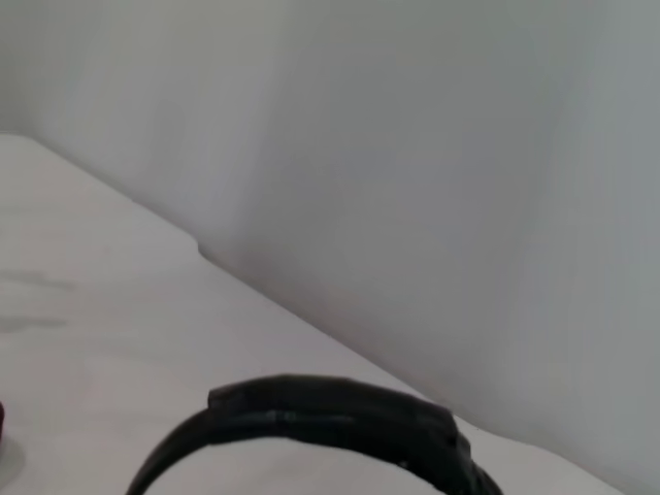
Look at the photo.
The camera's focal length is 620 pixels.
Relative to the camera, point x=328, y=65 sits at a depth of 541mm.
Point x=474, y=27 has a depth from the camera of 447mm.
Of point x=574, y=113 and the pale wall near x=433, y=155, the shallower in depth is point x=574, y=113.
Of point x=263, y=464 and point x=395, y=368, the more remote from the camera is point x=395, y=368.
